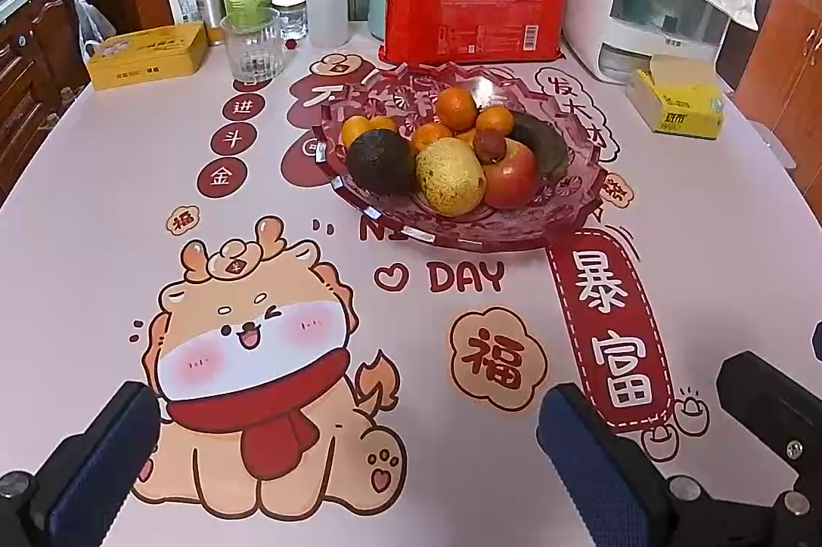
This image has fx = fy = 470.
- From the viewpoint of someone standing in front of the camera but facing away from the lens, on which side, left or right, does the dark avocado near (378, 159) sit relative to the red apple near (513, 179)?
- left
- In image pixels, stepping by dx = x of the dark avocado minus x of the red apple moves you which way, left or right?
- left
